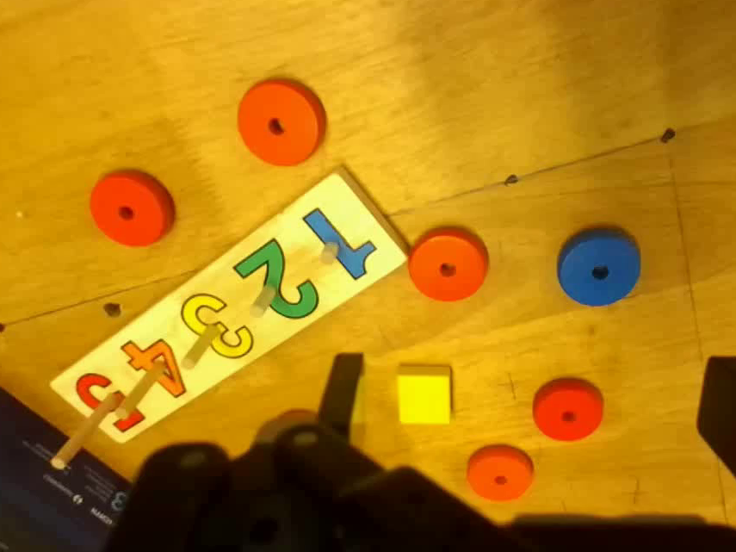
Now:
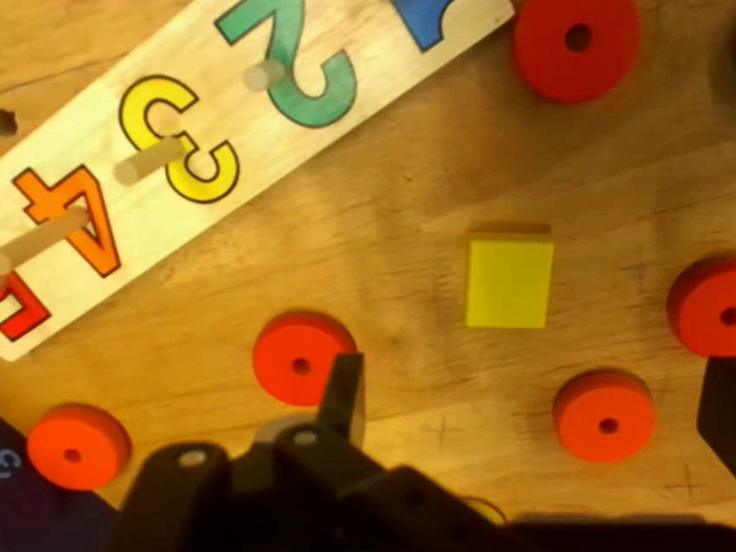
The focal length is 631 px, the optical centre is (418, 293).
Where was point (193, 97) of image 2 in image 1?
[223, 304]
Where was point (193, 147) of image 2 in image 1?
[225, 329]
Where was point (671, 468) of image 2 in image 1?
[553, 503]
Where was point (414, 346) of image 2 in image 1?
[371, 429]
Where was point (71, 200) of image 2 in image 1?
[155, 357]
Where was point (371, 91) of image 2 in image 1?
[327, 299]
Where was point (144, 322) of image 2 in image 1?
[201, 416]
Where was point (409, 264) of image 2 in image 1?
[364, 383]
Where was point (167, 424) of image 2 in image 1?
hidden
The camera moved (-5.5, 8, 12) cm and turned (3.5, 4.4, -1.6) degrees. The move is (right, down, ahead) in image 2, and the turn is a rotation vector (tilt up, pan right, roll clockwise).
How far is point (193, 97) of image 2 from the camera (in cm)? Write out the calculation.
Match in image 1: (223, 304)
Lens distortion: small
With the camera's turn undone = (223, 304) rotated by (-3.5, -4.4, 1.6) degrees = (167, 337)
Disparity in y = 337 - 97 = 240 px
Pixels from centre = 337 - 293 = 44 px
Depth = (focal length · move down - pixels from centre · move ahead) / disparity = (631 · 8 - 44 · 12) / 240 = (5048 - 528) / 240 = 4520 / 240 = 18.8 cm
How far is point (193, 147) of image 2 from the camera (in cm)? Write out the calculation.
Match in image 1: (225, 329)
Lens distortion: small
With the camera's turn undone = (225, 329) rotated by (-3.5, -4.4, 1.6) degrees = (168, 363)
Disparity in y = 363 - 147 = 216 px
Pixels from centre = 363 - 293 = 70 px
Depth = (focal length · move down - pixels from centre · move ahead) / disparity = (631 · 8 - 70 · 12) / 216 = (5048 - 840) / 216 = 4208 / 216 = 19.5 cm
